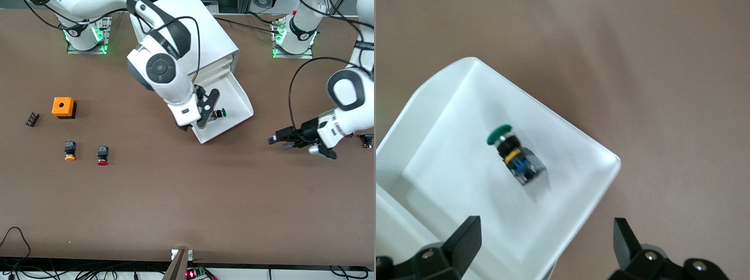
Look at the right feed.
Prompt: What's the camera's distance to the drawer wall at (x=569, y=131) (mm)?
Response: I'd say 301 mm.

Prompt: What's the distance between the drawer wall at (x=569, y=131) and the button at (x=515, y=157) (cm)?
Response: 7.8 cm

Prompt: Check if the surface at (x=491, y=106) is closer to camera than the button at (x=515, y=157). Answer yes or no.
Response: No.

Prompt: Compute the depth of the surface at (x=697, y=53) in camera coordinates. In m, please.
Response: That's 0.338 m.

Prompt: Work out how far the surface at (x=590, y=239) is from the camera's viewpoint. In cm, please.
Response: Approximately 36.4 cm.

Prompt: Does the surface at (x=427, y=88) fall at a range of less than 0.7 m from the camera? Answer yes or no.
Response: Yes.

